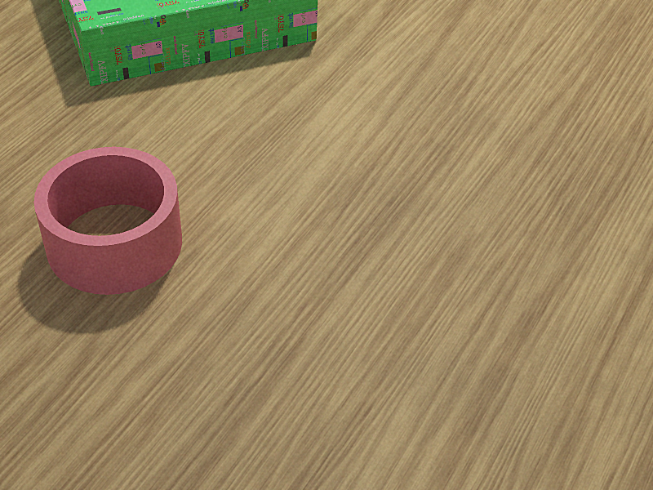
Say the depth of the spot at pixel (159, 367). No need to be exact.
Around 0.62 m.

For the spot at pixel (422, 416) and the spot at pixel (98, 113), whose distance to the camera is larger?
The spot at pixel (98, 113).

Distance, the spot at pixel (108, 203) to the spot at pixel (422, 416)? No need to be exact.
Around 0.28 m.

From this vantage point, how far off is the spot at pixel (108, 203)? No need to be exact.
Around 0.72 m.

